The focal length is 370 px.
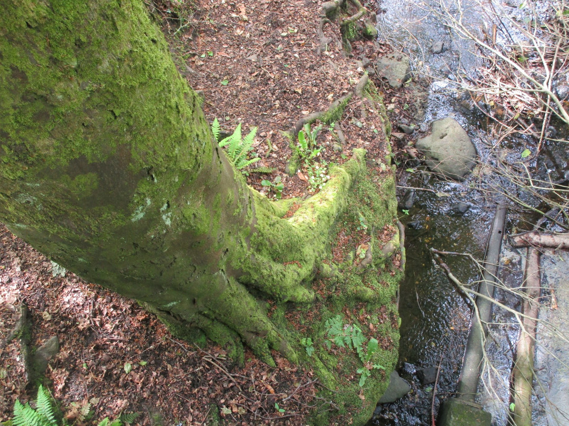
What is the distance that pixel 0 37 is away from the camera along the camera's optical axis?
102 centimetres

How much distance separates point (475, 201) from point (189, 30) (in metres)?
5.87

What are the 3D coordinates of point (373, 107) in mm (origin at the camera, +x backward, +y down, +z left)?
(-6039, -1737, -1467)

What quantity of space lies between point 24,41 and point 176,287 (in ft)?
4.75

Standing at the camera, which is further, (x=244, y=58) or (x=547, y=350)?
(x=244, y=58)

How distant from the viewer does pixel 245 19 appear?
6.70 metres

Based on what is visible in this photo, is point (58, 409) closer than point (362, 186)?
Yes

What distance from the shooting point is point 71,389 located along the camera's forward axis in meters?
2.57

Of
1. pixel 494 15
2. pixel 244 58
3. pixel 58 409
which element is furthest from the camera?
pixel 494 15

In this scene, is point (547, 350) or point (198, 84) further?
point (198, 84)

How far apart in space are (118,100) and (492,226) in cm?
649

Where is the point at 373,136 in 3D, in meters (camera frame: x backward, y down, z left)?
(-5.69, -1.19, -1.39)

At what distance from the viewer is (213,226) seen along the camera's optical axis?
2.16 meters

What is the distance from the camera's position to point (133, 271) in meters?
1.86

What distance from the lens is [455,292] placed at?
580cm

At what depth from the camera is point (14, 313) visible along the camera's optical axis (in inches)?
105

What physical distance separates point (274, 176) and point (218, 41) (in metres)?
3.17

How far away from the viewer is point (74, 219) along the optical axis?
57.8 inches

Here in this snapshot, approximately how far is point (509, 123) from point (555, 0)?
3223mm

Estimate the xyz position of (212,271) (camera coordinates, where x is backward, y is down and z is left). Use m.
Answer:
(-2.35, 0.38, 0.47)

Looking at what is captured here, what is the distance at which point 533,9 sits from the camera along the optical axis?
25.1 feet

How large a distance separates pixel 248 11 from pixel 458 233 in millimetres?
5554

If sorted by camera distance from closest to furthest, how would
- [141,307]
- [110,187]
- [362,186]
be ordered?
[110,187] < [141,307] < [362,186]
